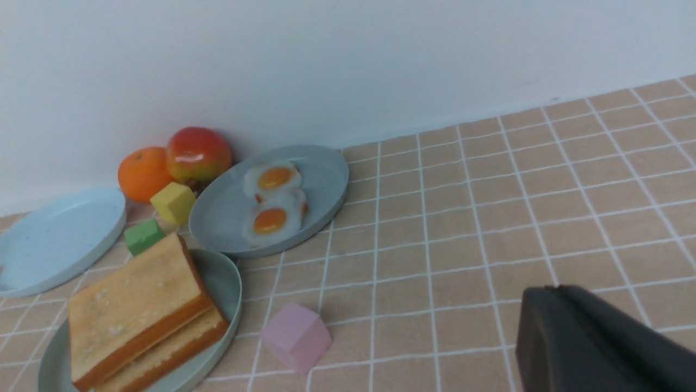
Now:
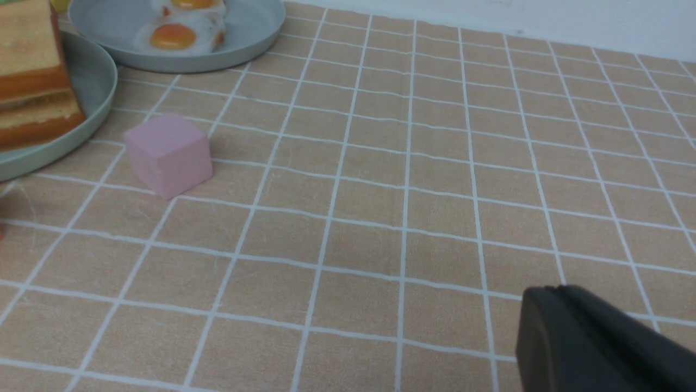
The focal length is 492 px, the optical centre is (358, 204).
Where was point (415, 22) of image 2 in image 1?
[457, 126]
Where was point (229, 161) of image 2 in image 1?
[341, 322]
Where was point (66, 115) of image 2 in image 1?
[214, 325]
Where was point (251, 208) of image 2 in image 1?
[370, 363]
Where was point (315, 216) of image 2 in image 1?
[423, 356]
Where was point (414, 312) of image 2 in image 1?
out of view
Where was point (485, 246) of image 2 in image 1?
hidden
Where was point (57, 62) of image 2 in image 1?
[198, 291]
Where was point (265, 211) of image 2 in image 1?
[382, 363]
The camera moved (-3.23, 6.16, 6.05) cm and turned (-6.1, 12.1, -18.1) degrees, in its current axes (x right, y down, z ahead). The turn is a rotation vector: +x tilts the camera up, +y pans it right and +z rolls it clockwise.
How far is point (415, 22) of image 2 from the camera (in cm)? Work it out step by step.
Match in image 1: (457, 126)
Lens distortion: small
With the camera's turn undone = (457, 126) rotated by (6.1, -12.1, 18.1) degrees = (382, 93)
Disparity in y = 93 − 22 = 71 px
Pixels from centre = 93 − 204 = -111 px
Depth = (focal length × move down − pixels from centre × move ahead) / disparity = (492 × 6.16 − (-111) × 6.05) / 71 = (3030.72 − (-671.55)) / 71 = 3702.27 / 71 = 52.1 cm
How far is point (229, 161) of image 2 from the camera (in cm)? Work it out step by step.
Match in image 1: (341, 322)
Lens distortion: small
With the camera's turn undone = (341, 322) rotated by (6.1, -12.1, 18.1) degrees = (209, 244)
Disparity in y = 244 − 161 = 83 px
Pixels from centre = 244 − 204 = 40 px
Depth = (focal length × move down − pixels from centre × move ahead) / disparity = (492 × 6.16 − 40 × 6.05) / 83 = (3030.72 − 242) / 83 = 2788.72 / 83 = 33.6 cm
